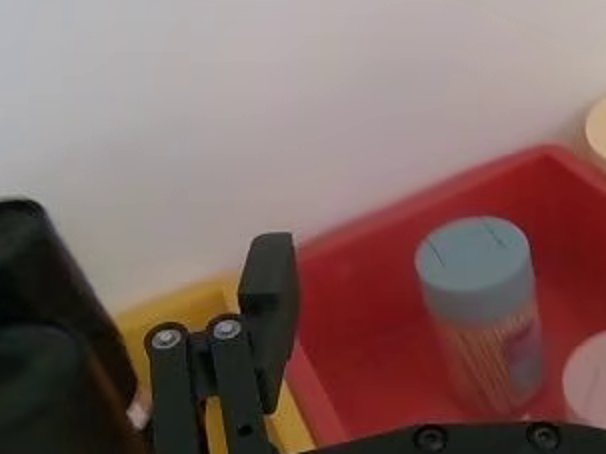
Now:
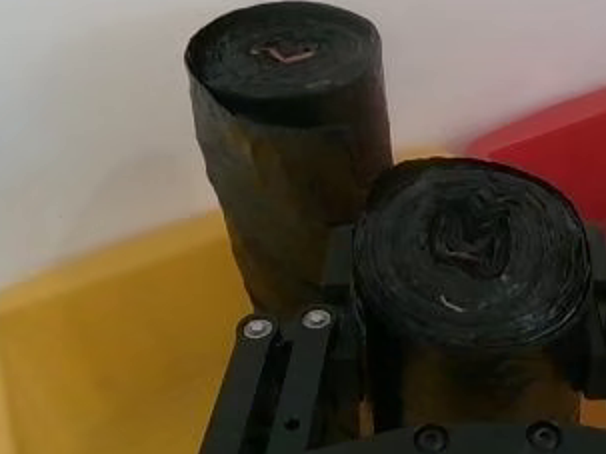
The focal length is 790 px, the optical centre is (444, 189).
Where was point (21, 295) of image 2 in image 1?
out of view
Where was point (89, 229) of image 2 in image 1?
out of view
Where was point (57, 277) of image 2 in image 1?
out of view
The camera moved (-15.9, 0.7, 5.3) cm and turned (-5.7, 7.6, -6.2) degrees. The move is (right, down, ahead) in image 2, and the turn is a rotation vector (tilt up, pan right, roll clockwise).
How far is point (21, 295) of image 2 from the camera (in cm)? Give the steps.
In image 1: out of view, so can't triangulate
Depth by eye ≈ 26.6 cm
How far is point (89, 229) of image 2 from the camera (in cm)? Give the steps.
In image 1: out of view, so can't triangulate
Depth by eye ≈ 26.9 cm
